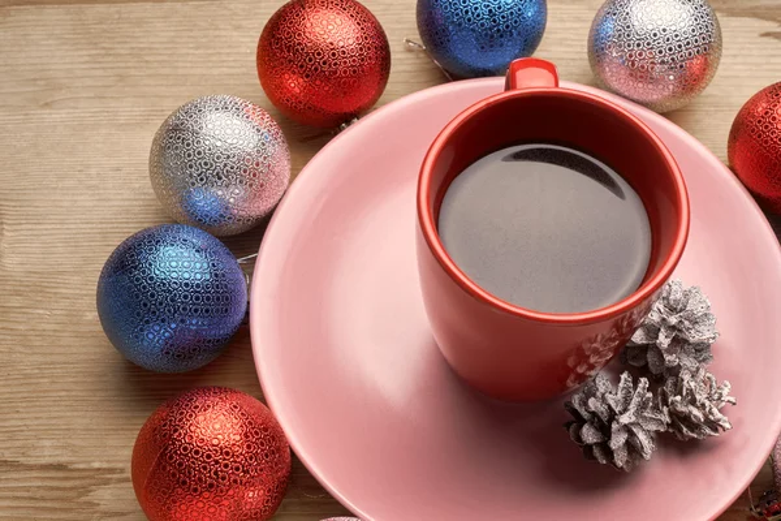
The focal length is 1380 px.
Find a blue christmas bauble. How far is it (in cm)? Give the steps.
Location: (171, 297)
Opposite edges: (104, 331), (237, 263)
Span in pixels = √((237 − 104)² + (331 − 263)²) = 149 px
Real span ≈ 5.6 cm
Depth = focal length × real span ÷ span in pixels = 1380 × 5.6 ÷ 149 = 51.9 cm
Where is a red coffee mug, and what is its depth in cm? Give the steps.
Location: (509, 327)
Opposite edges: (506, 397), (574, 90)
Span in pixels = √((574 − 506)² + (397 − 90)²) = 314 px
Real span ≈ 10.6 cm
Depth = focal length × real span ÷ span in pixels = 1380 × 10.6 ÷ 314 = 46.6 cm
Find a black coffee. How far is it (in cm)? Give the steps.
Location: (546, 228)
Opposite edges: (444, 202), (650, 254)
Span in pixels = √((650 − 444)² + (254 − 202)²) = 212 px
Real span ≈ 7.4 cm
Depth = focal length × real span ÷ span in pixels = 1380 × 7.4 ÷ 212 = 48.2 cm
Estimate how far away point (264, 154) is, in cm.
54.3
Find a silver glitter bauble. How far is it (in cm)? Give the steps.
Location: (220, 164)
Opposite edges: (152, 146), (289, 181)
Span in pixels = √((289 − 152)² + (181 − 146)²) = 141 px
Real span ≈ 5.5 cm
Depth = focal length × real span ÷ span in pixels = 1380 × 5.5 ÷ 141 = 53.8 cm
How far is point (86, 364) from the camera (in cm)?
54.8
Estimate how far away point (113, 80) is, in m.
0.603
